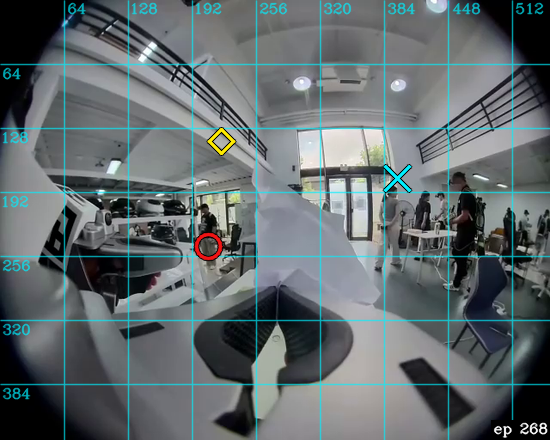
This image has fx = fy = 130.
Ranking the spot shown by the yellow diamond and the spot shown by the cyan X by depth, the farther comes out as the spot shown by the cyan X.
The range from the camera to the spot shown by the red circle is 3.7 m.
